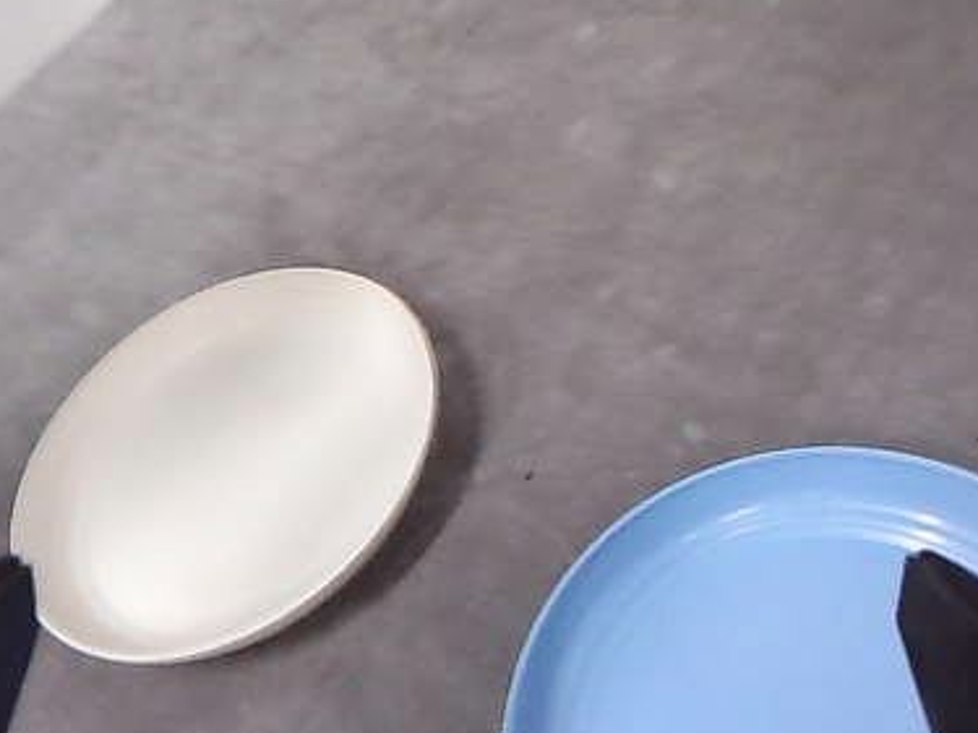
- Along the approach vector, what's the offset from the TCP to the white plate located at (233, 455)?
- 0.368 m.
- Along the approach vector, what's the offset from the TCP to the blue plate located at (786, 708)?
- 0.199 m.
- Is the blue plate located at (786, 708) left or right of the gripper, and by how much?
- Right 0.101 m.
- Do I correct left or right to get aligned with the white plate located at (233, 455)?
- Left.
